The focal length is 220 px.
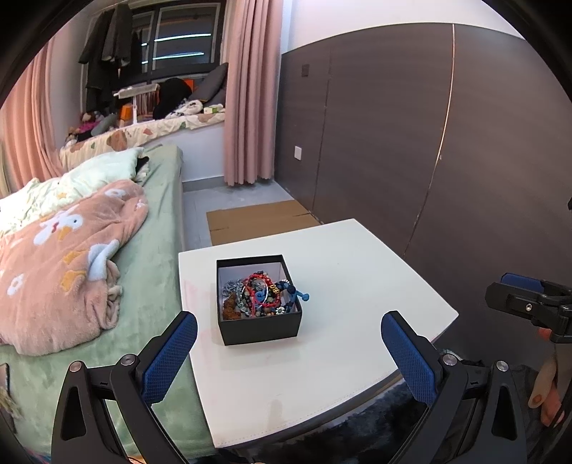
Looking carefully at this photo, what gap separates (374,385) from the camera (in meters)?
0.237

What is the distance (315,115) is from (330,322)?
1283 millimetres

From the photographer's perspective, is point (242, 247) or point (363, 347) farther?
point (242, 247)

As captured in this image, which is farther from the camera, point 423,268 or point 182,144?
point 182,144

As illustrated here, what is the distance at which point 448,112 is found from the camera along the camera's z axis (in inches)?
18.98

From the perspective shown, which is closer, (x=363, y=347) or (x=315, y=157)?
(x=363, y=347)

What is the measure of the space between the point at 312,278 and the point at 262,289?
0.117 metres

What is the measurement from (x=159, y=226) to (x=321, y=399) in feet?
1.769

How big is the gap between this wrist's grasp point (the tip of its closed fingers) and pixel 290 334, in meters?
0.182

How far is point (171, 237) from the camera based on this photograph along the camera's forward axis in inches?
19.32

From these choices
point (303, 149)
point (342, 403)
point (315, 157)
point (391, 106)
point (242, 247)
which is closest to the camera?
point (342, 403)

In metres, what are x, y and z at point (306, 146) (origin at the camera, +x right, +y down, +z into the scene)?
(0.126, -0.680, 1.365)

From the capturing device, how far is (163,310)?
31.1 centimetres

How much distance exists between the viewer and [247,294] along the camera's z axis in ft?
1.018

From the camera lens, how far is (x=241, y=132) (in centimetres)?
149.2

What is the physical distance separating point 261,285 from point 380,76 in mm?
978

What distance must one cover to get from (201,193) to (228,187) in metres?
0.246

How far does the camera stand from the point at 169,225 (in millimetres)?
535

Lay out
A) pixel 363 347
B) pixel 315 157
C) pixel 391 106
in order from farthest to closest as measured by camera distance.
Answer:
pixel 315 157, pixel 391 106, pixel 363 347

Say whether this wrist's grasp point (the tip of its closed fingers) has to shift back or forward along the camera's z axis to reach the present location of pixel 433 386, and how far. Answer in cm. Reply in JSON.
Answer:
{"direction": "back", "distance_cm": 7.8}

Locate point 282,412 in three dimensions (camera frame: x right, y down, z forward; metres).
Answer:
(-0.006, 0.192, 0.205)

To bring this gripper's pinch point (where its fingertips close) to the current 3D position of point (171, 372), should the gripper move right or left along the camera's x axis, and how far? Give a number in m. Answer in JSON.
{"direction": "left", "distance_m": 0.049}

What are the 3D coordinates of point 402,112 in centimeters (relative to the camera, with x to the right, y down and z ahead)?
(44.9, -53.5, 65.8)

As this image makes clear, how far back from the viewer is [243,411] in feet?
0.663

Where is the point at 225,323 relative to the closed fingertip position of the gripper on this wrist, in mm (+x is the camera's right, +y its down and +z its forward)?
(-74, 55, 113)

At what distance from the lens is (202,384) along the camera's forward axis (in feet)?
0.730

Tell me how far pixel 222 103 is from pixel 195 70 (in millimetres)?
998
